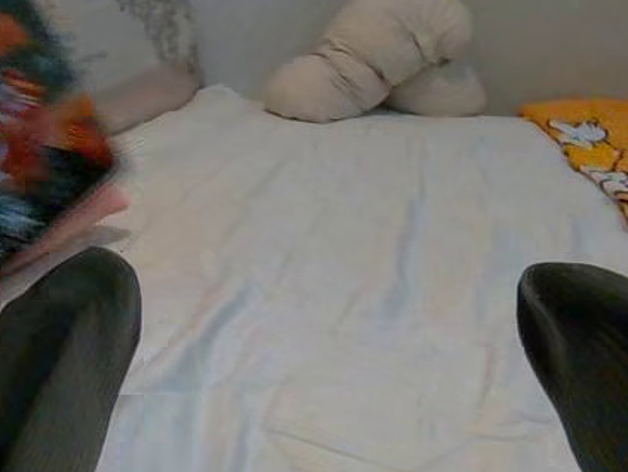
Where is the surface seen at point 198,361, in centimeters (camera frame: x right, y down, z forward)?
(-8.4, 9.1, 43.8)

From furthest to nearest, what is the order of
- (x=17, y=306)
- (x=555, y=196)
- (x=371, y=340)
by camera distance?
(x=555, y=196)
(x=371, y=340)
(x=17, y=306)

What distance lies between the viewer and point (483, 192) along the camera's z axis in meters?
0.814

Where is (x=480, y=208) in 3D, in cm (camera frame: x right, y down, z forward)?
(20.5, -3.3, 75.8)

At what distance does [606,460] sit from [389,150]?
898mm

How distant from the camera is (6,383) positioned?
63 millimetres

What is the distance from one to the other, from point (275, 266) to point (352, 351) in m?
0.156

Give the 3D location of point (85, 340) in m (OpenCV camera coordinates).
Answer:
(-0.029, 0.013, 0.076)

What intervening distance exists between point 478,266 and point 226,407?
12.70 inches

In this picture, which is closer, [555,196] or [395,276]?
[395,276]

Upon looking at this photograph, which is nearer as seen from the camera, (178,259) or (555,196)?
(178,259)

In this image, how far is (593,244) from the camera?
0.676 m

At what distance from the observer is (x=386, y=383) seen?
42.8 centimetres

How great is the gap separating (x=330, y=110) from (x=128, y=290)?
1091mm

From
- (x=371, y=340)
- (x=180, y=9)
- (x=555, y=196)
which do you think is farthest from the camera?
(x=180, y=9)

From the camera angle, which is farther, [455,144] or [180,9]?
[180,9]

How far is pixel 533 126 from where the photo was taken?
116.6 centimetres

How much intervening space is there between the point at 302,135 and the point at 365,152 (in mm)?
132

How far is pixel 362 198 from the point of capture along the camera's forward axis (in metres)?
0.773

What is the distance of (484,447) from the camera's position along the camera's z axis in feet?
1.245

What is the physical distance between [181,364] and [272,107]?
2.673 feet

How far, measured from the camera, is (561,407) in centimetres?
9.4

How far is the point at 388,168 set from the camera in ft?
2.908
